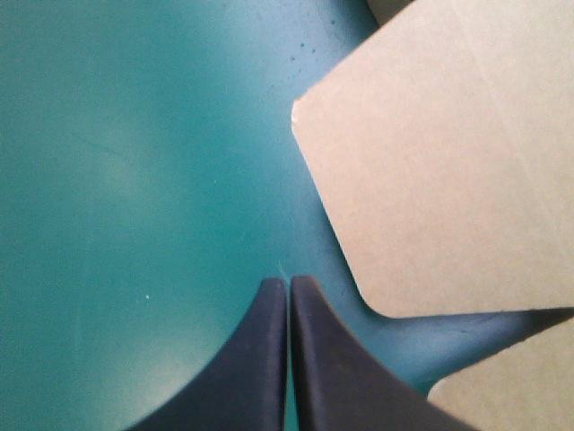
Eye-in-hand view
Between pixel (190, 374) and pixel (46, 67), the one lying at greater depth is pixel (46, 67).
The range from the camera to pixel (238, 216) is 30.3 cm.
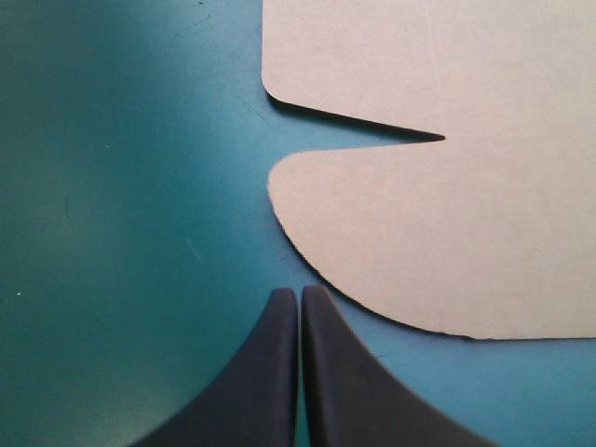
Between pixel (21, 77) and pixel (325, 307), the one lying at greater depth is pixel (21, 77).
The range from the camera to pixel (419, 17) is 27.7 cm.
